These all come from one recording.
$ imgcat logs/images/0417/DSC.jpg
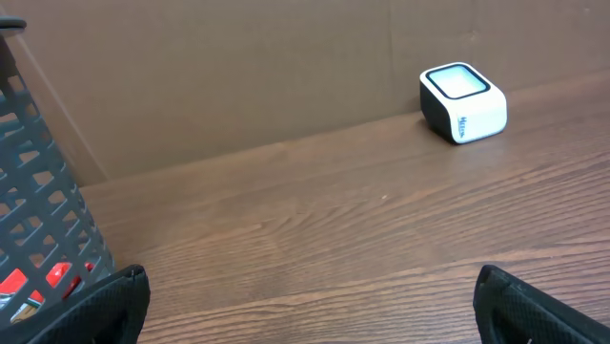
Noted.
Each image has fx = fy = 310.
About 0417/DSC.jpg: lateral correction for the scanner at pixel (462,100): Right
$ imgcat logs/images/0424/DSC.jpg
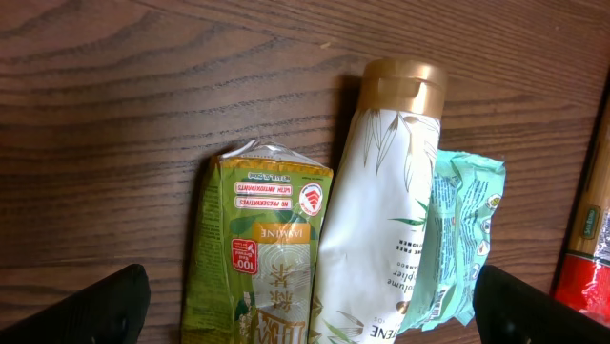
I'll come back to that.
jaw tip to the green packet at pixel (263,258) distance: 0.042m
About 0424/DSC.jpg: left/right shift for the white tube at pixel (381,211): Right: 0.040m
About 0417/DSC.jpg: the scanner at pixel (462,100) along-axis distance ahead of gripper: 0.373m
